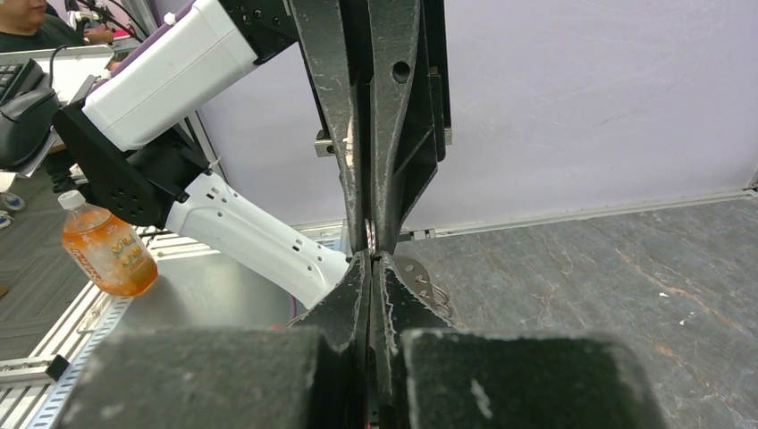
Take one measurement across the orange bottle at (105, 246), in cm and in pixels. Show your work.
True size ≈ 20.6 cm
Opposite edges: (60, 194), (144, 291)
Apparent size = √((144 − 60)² + (291 − 194)²) = 128 px
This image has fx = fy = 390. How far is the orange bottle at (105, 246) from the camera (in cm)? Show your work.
Distance from the camera = focal length × true size / apparent size = 390 × 20.6 / 128 = 62.8 cm
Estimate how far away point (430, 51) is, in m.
0.19
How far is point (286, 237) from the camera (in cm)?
42.2
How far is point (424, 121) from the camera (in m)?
0.20
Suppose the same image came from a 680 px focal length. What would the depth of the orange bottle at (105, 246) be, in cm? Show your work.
Distance from the camera = focal length × true size / apparent size = 680 × 20.6 / 128 = 109.4 cm
